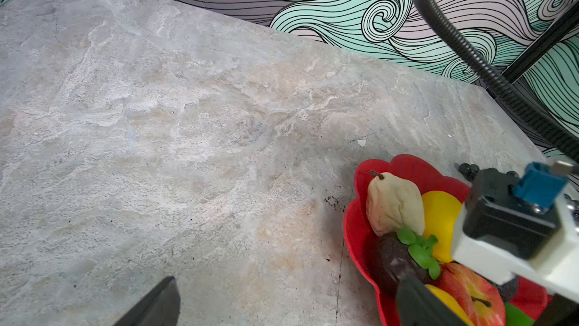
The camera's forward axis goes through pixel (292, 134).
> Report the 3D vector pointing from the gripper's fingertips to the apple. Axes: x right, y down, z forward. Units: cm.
(17.1, 7.6, 13.6)
